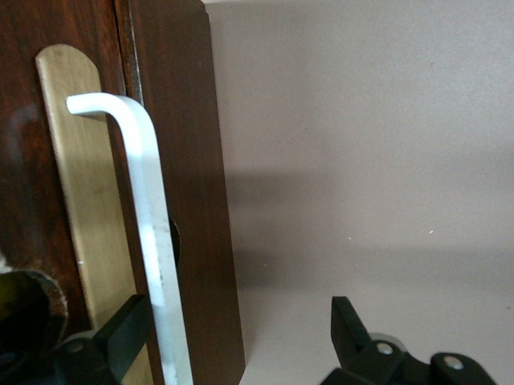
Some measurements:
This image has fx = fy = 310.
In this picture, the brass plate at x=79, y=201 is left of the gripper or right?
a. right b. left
b
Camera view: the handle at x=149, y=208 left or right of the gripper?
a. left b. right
a
